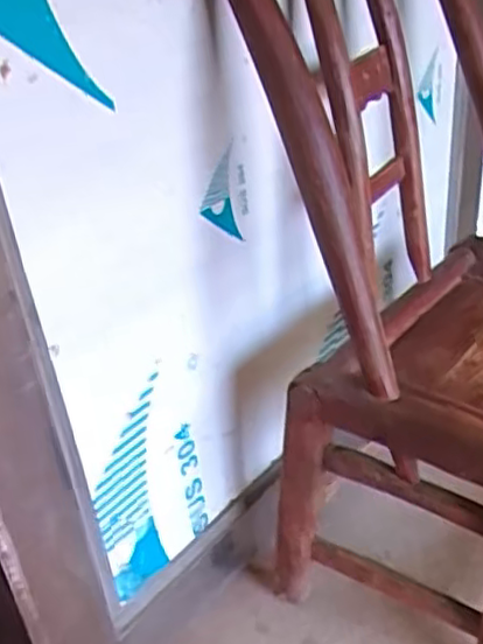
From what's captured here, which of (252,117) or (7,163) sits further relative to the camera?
(252,117)

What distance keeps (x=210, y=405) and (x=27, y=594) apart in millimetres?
238

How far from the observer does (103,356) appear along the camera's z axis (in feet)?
2.067

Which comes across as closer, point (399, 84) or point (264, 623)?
point (399, 84)

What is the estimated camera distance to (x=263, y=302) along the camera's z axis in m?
0.780

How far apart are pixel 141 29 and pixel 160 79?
0.139 ft

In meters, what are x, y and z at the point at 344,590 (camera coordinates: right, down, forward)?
(0.115, 0.301, 0.828)

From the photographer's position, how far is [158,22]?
1.864 feet

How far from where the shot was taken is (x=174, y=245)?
2.120ft

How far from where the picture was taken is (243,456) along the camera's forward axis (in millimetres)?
813

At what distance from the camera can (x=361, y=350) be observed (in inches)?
25.09

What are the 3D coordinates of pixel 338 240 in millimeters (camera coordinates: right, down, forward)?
(76, -62, 598)

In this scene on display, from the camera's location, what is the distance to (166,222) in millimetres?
630

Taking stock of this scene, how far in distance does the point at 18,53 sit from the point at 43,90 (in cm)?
3.0

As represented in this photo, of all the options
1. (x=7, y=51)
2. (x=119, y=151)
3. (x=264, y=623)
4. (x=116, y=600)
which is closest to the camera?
(x=7, y=51)

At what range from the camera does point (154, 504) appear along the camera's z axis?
715mm

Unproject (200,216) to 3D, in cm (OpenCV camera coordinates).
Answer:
(-3.4, -8.7, 65.7)

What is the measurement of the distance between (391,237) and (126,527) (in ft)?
1.604

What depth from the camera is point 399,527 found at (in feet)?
2.895

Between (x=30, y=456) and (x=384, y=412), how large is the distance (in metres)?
0.283

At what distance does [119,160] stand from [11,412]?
19.6 cm

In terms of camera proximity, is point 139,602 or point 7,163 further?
point 139,602

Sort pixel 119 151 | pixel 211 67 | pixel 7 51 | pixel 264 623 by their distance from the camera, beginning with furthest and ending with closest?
pixel 264 623
pixel 211 67
pixel 119 151
pixel 7 51
